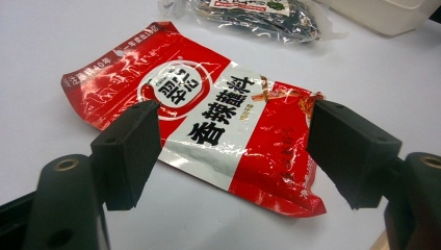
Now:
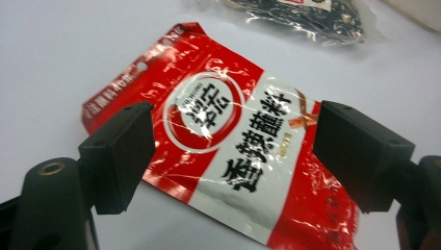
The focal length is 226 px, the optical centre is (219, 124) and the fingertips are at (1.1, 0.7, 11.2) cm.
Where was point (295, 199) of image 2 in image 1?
[254, 149]
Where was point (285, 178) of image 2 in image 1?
[245, 134]
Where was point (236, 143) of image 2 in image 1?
[202, 111]
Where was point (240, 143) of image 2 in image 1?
[206, 111]
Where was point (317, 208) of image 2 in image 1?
[274, 156]
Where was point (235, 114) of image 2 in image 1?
[203, 91]
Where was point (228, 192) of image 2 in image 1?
[192, 146]
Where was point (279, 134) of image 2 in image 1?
[242, 105]
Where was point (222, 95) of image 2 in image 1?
[191, 78]
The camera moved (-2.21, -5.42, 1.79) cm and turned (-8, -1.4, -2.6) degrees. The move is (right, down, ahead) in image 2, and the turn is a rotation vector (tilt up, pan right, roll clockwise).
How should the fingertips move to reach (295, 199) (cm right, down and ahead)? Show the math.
Match in image 1: (254, 149)
Lens distortion: small
With the camera's turn undone = (254, 149) rotated by (8, 1.4, 2.6) degrees = (259, 119)
Disparity in y = 119 − 199 = -80 px
Pixels from centre = 119 − 124 = -5 px
Depth = (focal length × move down − pixels from centre × move ahead) ÷ disparity = (226 × (-5.42) − (-5) × 1.79) ÷ (-80) = (-1224.92 − (-8.95)) ÷ (-80) = -1215.97 ÷ (-80) = 15.2 cm
Right of the camera = (x − centre x) × depth ÷ focal length = (295 − 219) × 15.2 ÷ 226 = 5.1 cm
Down from the camera = (y − centre y) × depth ÷ focal length = (199 − 124) × 15.2 ÷ 226 = 5.0 cm
From the fingertips = (right, down, depth) − fingertips = (5.1, 5.0, 15.2) − (1.1, 0.7, 11.2) = (4.0, 4.3, 4.0) cm
Between the fingers? no
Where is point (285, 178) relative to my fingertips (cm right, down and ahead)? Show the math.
Match in image 1: (245, 134)
Lens distortion: small
With the camera's turn undone = (245, 134) rotated by (8, 1.4, 2.6) degrees = (251, 104)
Disparity in y = 104 − 178 = -74 px
Pixels from centre = 104 − 124 = -20 px
Depth = (focal length × move down − pixels from centre × move ahead) ÷ disparity = (226 × (-5.42) − (-20) × 1.79) ÷ (-74) = (-1224.92 − (-35.8)) ÷ (-74) = -1189.12 ÷ (-74) = 16.1 cm
Right of the camera = (x − centre x) × depth ÷ focal length = (285 − 219) × 16.1 ÷ 226 = 4.7 cm
Down from the camera = (y − centre y) × depth ÷ focal length = (178 − 124) × 16.1 ÷ 226 = 3.8 cm
From the fingertips = (right, down, depth) − fingertips = (4.7, 3.8, 16.1) − (1.1, 0.7, 11.2) = (3.6, 3.1, 4.9) cm
Between the fingers? no
